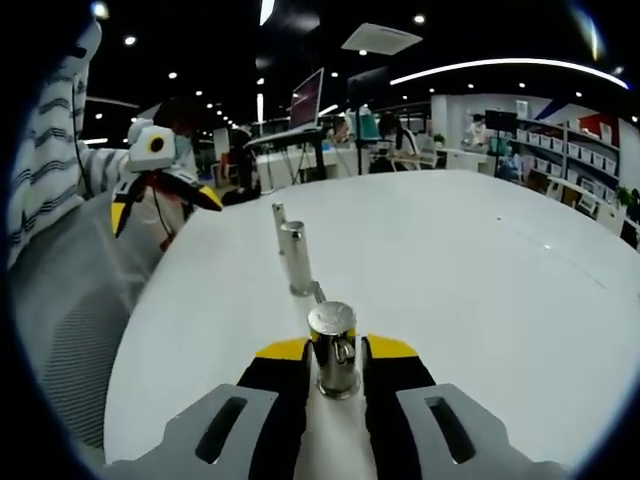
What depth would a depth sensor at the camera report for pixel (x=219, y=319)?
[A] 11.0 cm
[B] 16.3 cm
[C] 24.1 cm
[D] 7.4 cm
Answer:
[B] 16.3 cm
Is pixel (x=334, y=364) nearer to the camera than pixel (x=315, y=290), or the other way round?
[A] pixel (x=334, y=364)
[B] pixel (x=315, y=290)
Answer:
[A] pixel (x=334, y=364)
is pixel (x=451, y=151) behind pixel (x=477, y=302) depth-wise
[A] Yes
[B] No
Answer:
[A] Yes
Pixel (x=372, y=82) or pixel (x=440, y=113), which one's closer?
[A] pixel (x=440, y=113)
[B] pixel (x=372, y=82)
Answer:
[B] pixel (x=372, y=82)
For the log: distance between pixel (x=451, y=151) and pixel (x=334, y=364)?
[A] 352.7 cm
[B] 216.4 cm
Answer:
[A] 352.7 cm
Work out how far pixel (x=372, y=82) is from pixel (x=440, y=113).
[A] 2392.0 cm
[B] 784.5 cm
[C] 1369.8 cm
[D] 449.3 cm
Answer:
[D] 449.3 cm
